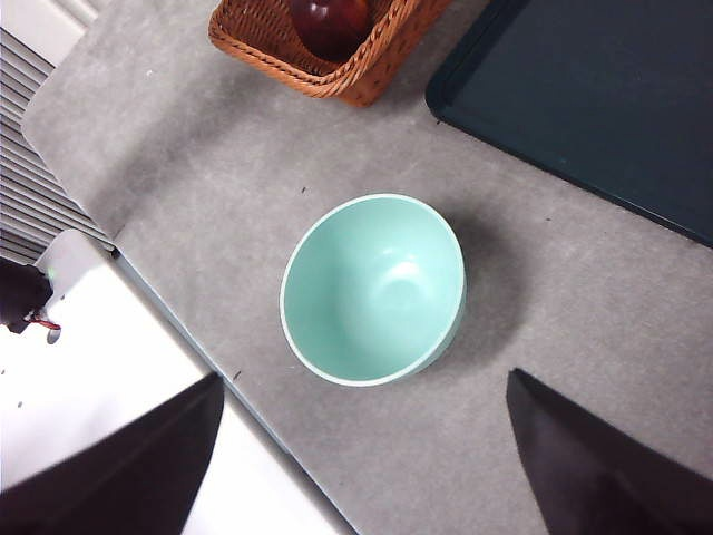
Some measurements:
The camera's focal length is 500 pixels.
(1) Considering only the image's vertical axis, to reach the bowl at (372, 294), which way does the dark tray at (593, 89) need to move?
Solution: down
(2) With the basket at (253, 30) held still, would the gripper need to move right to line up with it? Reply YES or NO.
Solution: NO
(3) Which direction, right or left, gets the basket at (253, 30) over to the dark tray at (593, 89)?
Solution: right
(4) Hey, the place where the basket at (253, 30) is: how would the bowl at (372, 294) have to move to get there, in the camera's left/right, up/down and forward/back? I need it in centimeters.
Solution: 10.9 centimeters left, then 23.9 centimeters up, then 11.6 centimeters forward
